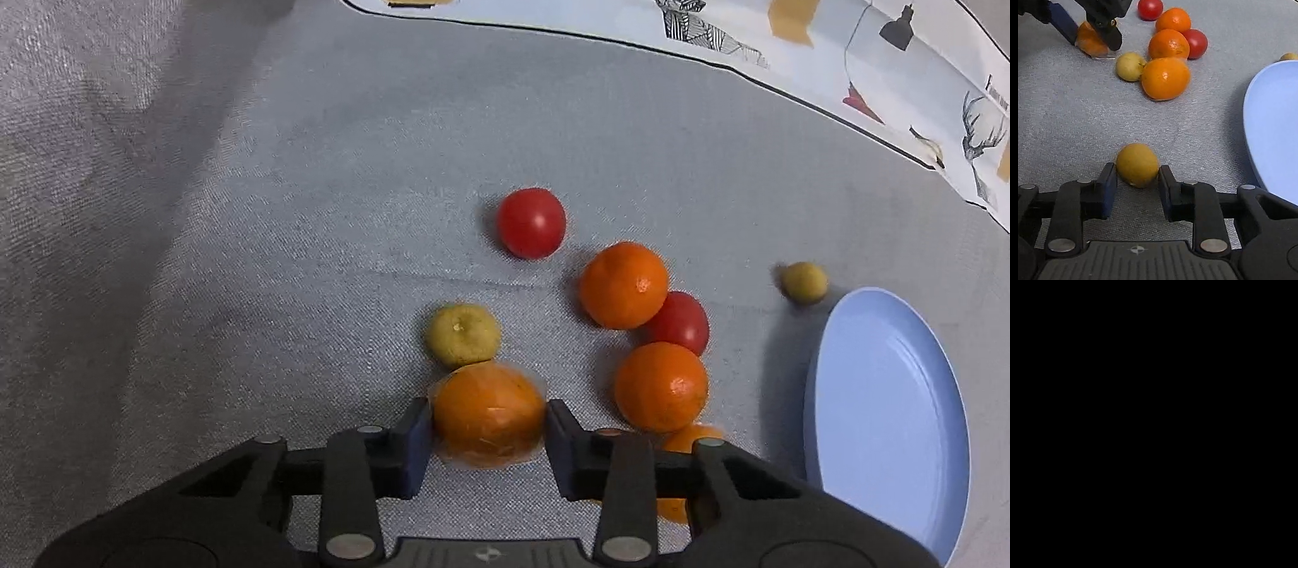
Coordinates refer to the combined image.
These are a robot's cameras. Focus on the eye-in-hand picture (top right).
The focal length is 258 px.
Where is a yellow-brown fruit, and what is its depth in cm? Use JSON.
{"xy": [1138, 164], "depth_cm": 13.6}
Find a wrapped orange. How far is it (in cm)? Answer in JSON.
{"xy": [1087, 39], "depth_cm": 23.9}
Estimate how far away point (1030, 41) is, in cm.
27.0
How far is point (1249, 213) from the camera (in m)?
0.073
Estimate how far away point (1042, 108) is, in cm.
21.2
